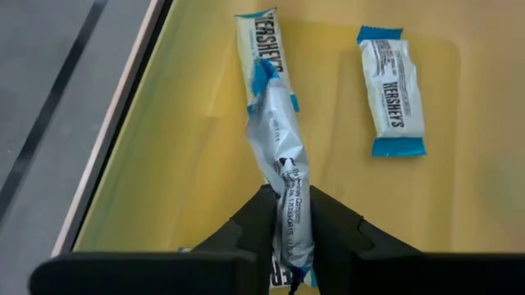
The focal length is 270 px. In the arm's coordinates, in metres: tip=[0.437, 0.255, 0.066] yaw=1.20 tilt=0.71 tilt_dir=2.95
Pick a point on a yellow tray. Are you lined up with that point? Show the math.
Yellow tray: pixel (441, 197)
Where the gripper would land if lowered straight down: (289, 196)
Offset right in the picture: about 0.088 m
Offset up in the picture: about 0.008 m
Picture right, in the arm's axes = (cos(yaw), sin(yaw)) = (cos(1.20), sin(1.20)) = (0.362, 0.932)
Picture up, in the arm's axes = (-sin(yaw), cos(yaw)) = (-0.932, 0.362)
Move = offset right * picture right + offset up * picture up = 0.088 * (0.362, 0.932) + 0.008 * (-0.932, 0.362) = (0.024, 0.085) m
Target = tip + move = (0.437, 0.255) + (0.024, 0.085) = (0.461, 0.340) m
Length of the move = sqrt(0.024^2 + 0.085^2) = 0.088 m
Lined up (within 0.02 m)? 0.088 >= 0.02, so no
